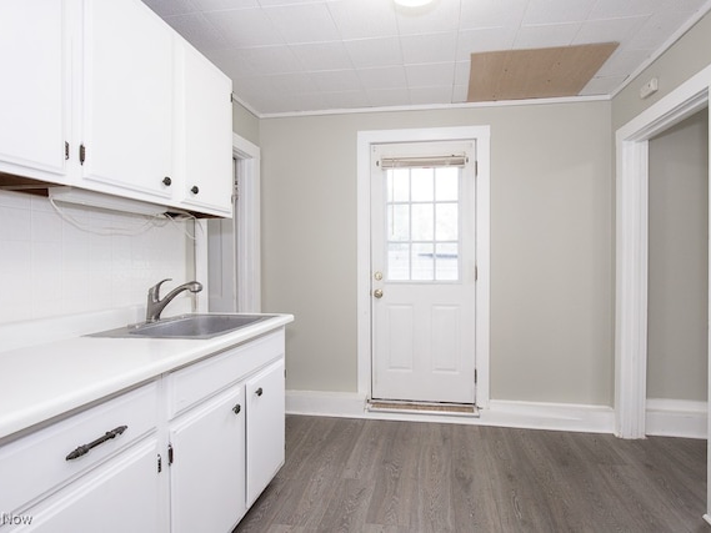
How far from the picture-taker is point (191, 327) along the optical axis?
195 cm

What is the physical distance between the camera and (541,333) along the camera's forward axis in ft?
9.15

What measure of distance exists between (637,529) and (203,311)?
7.89 feet

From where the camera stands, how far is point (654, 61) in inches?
84.8

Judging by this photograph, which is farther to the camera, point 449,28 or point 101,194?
point 449,28

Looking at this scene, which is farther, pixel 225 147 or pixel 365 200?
pixel 365 200

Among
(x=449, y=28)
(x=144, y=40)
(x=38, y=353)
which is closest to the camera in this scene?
(x=38, y=353)

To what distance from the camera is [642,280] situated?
8.05ft

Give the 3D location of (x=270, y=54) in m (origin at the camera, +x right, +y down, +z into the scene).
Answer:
(-0.49, -1.22, 2.20)

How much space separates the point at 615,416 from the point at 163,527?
2.79 metres

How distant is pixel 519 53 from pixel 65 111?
219 cm

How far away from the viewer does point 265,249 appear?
311cm

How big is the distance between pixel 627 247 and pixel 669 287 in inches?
19.8

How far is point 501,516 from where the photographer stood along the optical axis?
1.77 metres

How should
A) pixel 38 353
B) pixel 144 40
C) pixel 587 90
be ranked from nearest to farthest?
pixel 38 353, pixel 144 40, pixel 587 90

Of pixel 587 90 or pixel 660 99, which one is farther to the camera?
pixel 587 90

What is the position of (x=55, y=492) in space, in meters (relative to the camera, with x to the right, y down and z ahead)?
(-0.66, 0.49, 0.85)

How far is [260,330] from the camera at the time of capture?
168cm

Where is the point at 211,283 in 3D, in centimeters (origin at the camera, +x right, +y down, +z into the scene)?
(-114, 14, 305)

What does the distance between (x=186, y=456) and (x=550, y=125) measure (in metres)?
2.97

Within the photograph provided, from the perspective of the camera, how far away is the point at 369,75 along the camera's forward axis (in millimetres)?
2450

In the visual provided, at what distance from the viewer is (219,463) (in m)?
1.44

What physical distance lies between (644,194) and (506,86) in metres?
1.13
